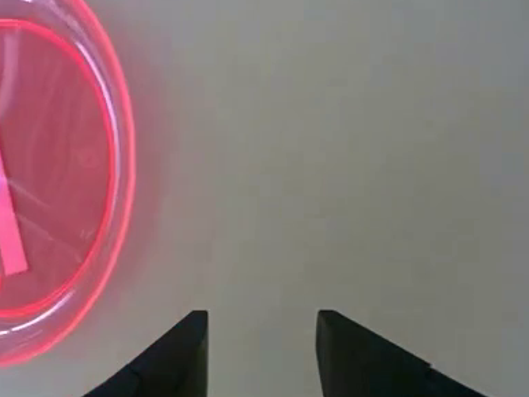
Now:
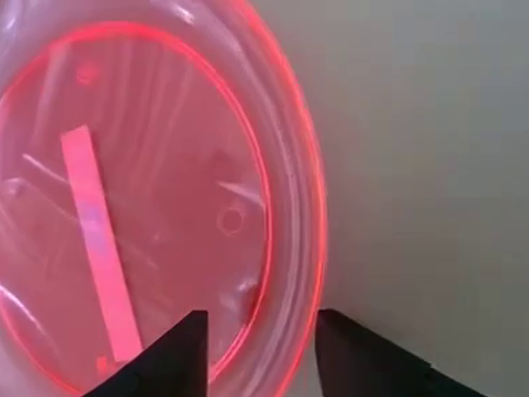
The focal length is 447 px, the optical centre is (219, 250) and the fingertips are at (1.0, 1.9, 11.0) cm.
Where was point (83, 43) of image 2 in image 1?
out of view
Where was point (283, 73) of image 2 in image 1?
[110, 60]
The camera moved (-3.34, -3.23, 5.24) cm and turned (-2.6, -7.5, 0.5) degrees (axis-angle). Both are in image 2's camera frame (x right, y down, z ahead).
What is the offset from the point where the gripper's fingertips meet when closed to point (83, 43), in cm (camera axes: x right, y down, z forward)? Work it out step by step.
In image 1: out of view, so can't triangulate
Depth by eye: about 13.1 cm
Right of the camera = (x - centre x) * depth / focal length = (83 - 219) * 13.1 / 447 = -4.0 cm
Down from the camera = (y - centre y) * depth / focal length = (43 - 250) * 13.1 / 447 = -6.1 cm
From the fingertips = (right, down, depth) - fingertips = (-4.0, -6.1, 13.1) - (1.0, 1.9, 11.0) = (-5.0, -8.0, 2.1) cm
Between the fingers? no
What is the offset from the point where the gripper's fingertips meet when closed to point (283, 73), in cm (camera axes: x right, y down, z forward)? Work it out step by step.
In image 1: (110, 60)
Lens distortion: small
Without the rotation = (110, 60) rotated by (2.6, 7.5, -0.5) degrees = (167, 41)
Parallax in x = 167 - 283 = -116 px
Pixels from centre = 167 - 219 = -52 px
Depth = (focal length * move right - pixels from centre * move ahead) / parallax = (447 * (-3.34) - (-52) * 5.24) / (-116) = (-1492.98 - (-272.48)) / (-116) = -1220.5 / (-116) = 10.5 cm
Right of the camera = (x - centre x) * depth / focal length = (283 - 219) * 10.5 / 447 = 1.5 cm
Down from the camera = (y - centre y) * depth / focal length = (73 - 250) * 10.5 / 447 = -4.2 cm
From the fingertips = (right, down, depth) - fingertips = (1.5, -4.2, 10.5) - (1.0, 1.9, 11.0) = (0.5, -6.1, -0.5) cm
Between the fingers? no
